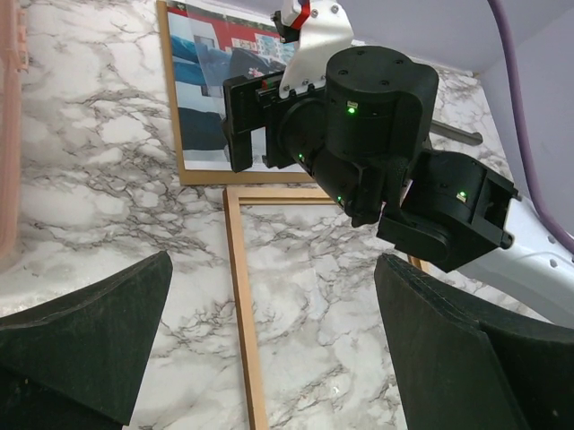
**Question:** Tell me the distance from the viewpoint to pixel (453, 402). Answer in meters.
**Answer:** roughly 0.081m

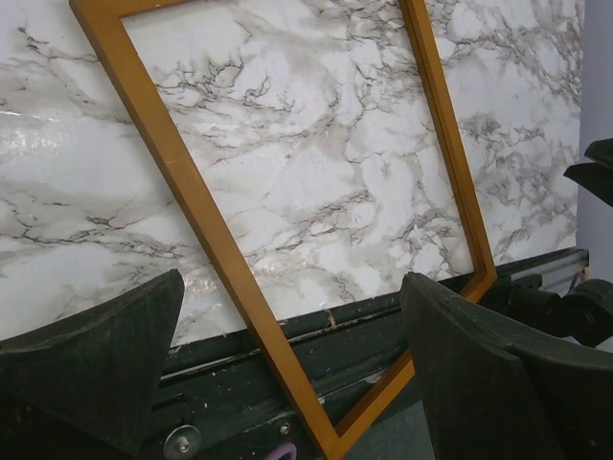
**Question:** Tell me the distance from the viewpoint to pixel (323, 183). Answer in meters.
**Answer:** roughly 0.366m

